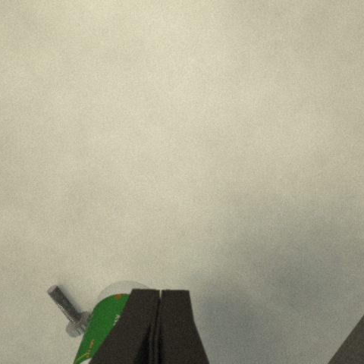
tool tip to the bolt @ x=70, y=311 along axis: 89 millimeters
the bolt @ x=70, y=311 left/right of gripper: left
